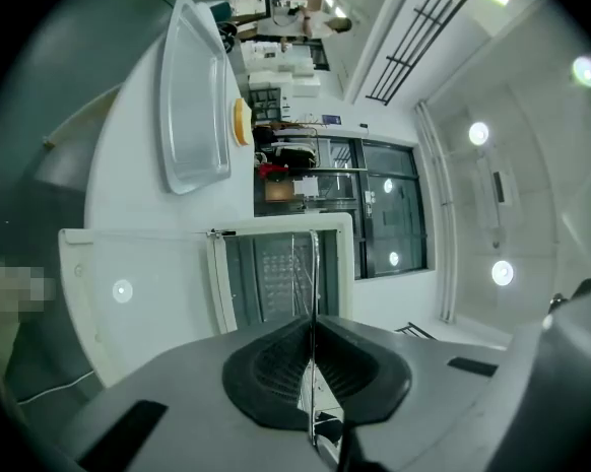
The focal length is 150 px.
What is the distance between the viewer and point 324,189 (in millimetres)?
3232

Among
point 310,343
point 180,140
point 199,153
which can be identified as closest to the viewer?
point 310,343

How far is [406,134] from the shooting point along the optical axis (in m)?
2.99

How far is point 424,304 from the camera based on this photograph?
2.82 meters

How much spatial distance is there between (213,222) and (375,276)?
3.60 metres

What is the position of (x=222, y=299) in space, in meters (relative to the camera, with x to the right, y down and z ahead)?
(-0.130, 0.112, 0.249)

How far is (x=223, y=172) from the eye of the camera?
31.9cm

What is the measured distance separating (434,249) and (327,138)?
3.77 m

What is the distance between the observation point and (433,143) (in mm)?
2715

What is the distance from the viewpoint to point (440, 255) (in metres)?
2.88

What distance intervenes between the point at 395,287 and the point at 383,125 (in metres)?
3.91

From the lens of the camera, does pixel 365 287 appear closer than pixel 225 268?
No

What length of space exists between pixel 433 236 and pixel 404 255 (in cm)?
91.5

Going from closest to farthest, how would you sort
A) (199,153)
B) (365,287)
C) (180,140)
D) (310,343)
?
(310,343), (180,140), (199,153), (365,287)

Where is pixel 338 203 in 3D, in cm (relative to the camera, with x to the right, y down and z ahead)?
(93.1, -71.5, 322.4)

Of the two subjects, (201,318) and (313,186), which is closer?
(201,318)

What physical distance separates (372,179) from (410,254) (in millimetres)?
2091

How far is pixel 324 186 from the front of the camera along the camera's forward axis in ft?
10.61

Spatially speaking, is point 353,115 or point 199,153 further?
point 353,115

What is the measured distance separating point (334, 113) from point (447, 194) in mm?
3296

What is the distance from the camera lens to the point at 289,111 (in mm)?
2922

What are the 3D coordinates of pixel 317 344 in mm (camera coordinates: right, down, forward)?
(14, 76, 92)

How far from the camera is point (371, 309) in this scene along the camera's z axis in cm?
282.0
